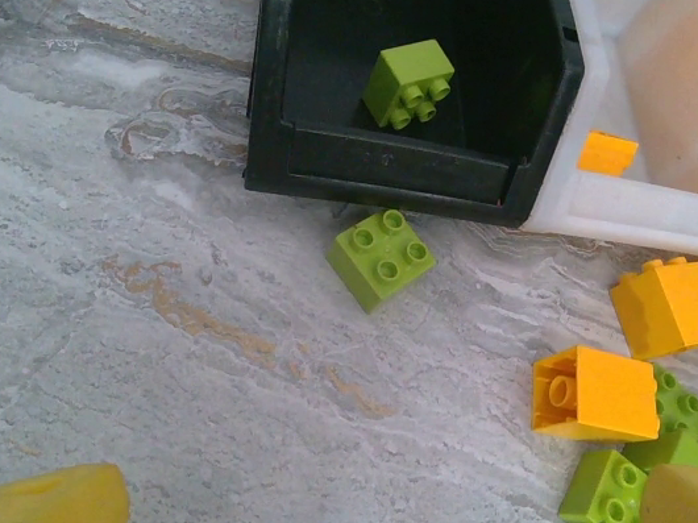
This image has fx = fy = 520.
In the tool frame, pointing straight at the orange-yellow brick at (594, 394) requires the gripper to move down.
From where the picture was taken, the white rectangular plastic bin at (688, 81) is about 28.4 cm away.
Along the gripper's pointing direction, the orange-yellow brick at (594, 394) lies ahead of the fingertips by 10.0 cm.
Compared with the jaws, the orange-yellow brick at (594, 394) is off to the right.
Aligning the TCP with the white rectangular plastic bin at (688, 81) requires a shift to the right.
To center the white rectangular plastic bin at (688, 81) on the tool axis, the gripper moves 16.9 cm right and 5.9 cm up.
